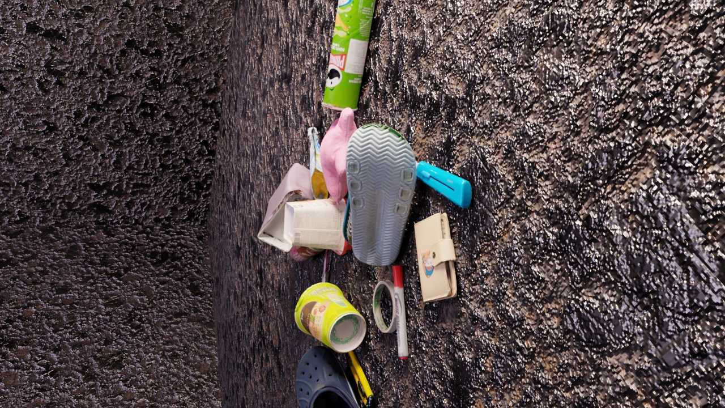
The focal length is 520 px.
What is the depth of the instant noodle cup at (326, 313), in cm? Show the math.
Edges: (299, 298), (364, 337)
Actual span across the line of sight ~ 14.5 cm
Span in the image = sqrt((364 - 299)**2 + (337 - 298)**2) = 76 px
Distance from the camera = focal length * actual span / span in the image = 520 * 14.5 / 76 = 99.2 cm
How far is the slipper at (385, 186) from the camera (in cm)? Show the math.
Edges: (380, 125), (380, 266)
Actual span across the line of sight ~ 21.9 cm
Span in the image = 266 - 125 = 141 px
Distance from the camera = focal length * actual span / span in the image = 520 * 21.9 / 141 = 80.8 cm
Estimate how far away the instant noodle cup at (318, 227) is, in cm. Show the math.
Edges: (283, 223), (343, 223)
Actual span across the line of sight ~ 11.9 cm
Span in the image = 343 - 283 = 60 px
Distance from the camera = focal length * actual span / span in the image = 520 * 11.9 / 60 = 103.1 cm
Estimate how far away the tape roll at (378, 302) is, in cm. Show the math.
Edges: (380, 281), (388, 333)
Actual span across the line of sight ~ 8.8 cm
Span in the image = sqrt((388 - 380)**2 + (333 - 281)**2) = 53 px
Distance from the camera = focal length * actual span / span in the image = 520 * 8.8 / 53 = 86.3 cm
